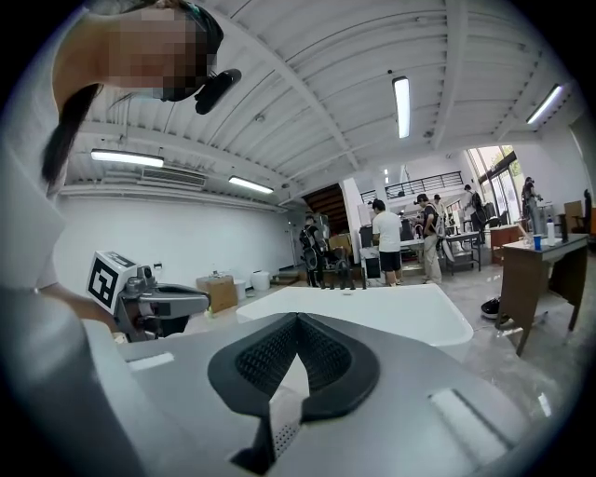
Seen from the camera, which is farther off, pixel x=318, y=225 or pixel x=265, y=224?
pixel x=265, y=224
Identify whichever of pixel x=209, y=163 and pixel x=251, y=243 lies farther from the camera.
pixel x=251, y=243
Please report the distance between the lens and pixel x=190, y=274.
2.66 metres
Pixel x=240, y=247 vs pixel x=257, y=128: is the first one nearer the camera?
nope
Kindly provide the distance between pixel x=251, y=243 and pixel x=240, y=247.
0.40 metres
How distant is pixel x=190, y=274 from pixel x=209, y=163?
2.37 metres
